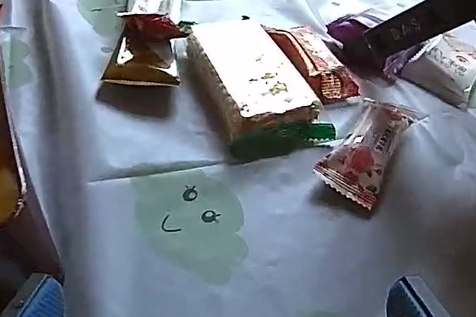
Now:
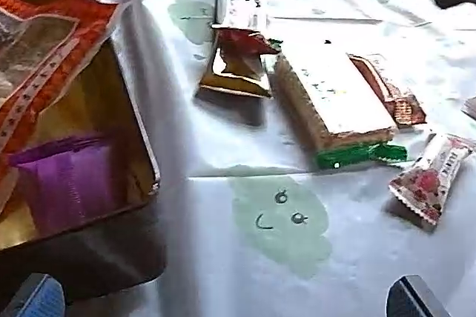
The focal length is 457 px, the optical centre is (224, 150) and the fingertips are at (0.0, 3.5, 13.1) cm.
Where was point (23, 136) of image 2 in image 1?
out of view
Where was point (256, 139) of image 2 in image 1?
[164, 132]
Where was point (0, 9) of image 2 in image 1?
out of view
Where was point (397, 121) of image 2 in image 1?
[323, 97]
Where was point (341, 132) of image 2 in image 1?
[255, 115]
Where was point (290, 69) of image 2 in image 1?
[200, 51]
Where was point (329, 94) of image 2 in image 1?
[242, 74]
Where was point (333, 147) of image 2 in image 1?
[248, 132]
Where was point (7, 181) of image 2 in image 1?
out of view
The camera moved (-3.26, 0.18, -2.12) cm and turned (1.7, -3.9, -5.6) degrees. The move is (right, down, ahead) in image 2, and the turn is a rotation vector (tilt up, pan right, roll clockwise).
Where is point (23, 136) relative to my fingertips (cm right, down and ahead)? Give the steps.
Same point in image 1: out of view, so can't triangulate
Depth ≈ 20.7 cm
Right of the camera ≈ -9.8 cm
Down from the camera ≈ -0.7 cm
From the fingertips = (right, down, depth) − fingertips = (-9.8, -0.7, 20.7) − (0.0, 3.5, 13.1) = (-9.8, -4.2, 7.6) cm
Between the fingers? no
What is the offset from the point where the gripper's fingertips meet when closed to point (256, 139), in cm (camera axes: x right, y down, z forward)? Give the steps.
Same point in image 1: (164, 132)
Lens distortion: small
Corrected for the turn = (164, 132) rotated by (-1.7, 3.9, 5.6) degrees = (197, 141)
Parallax in x = 197 − 256 = -59 px
Pixels from centre = 197 − 224 = -27 px
Depth = (focal length × move right − pixels from centre × move ahead) ÷ parallax = (457 × (-3.26) − (-27) × (-2.12)) ÷ (-59) = (-1489.82 − 57.24) ÷ (-59) = -1547.06 ÷ (-59) = 26.2 cm
Right of the camera = (x − centre x) × depth ÷ focal length = (256 − 224) × 26.2 ÷ 457 = 1.8 cm
Down from the camera = (y − centre y) × depth ÷ focal length = (139 − 150) × 26.2 ÷ 457 = -0.6 cm
From the fingertips = (right, down, depth) − fingertips = (1.8, -0.6, 26.2) − (0.0, 3.5, 13.1) = (1.8, -4.1, 13.1) cm
Between the fingers? no
